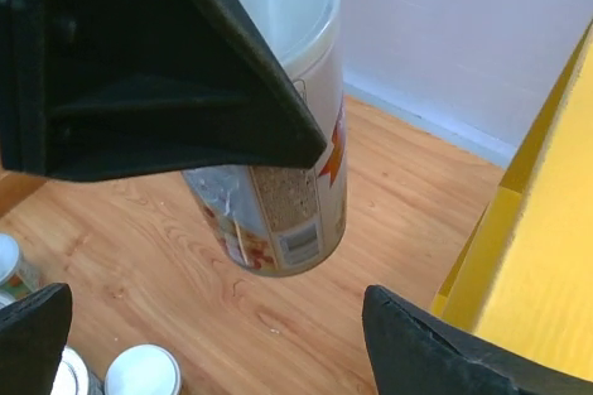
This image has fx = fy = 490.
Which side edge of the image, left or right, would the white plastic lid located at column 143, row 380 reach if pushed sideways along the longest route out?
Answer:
Right
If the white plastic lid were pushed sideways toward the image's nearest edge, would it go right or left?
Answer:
Left
